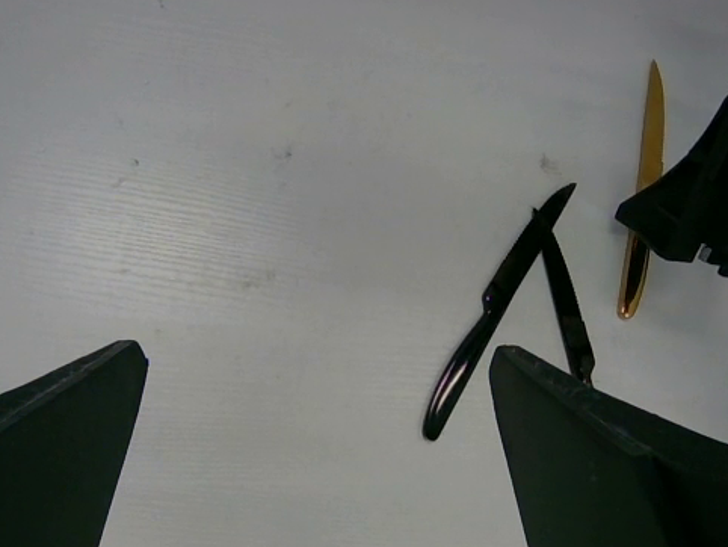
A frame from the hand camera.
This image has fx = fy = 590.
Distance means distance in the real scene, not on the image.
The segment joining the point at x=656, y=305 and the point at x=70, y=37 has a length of 44.0 centimetres.
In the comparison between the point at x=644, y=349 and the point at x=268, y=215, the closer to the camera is the point at x=268, y=215.
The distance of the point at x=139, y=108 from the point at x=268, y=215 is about 10.4 centimetres.
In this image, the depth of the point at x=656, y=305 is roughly 44.0 centimetres.
